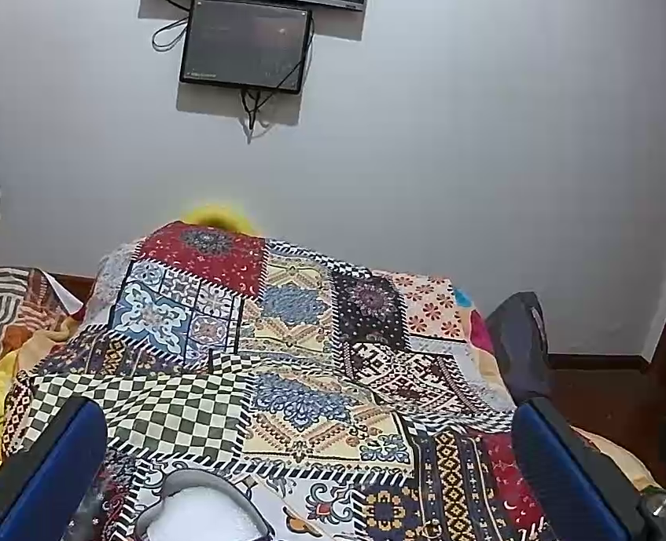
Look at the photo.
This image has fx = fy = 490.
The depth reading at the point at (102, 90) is 1.43 meters.
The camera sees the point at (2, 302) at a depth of 0.93 meters.
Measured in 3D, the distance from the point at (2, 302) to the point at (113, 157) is 0.75 meters.
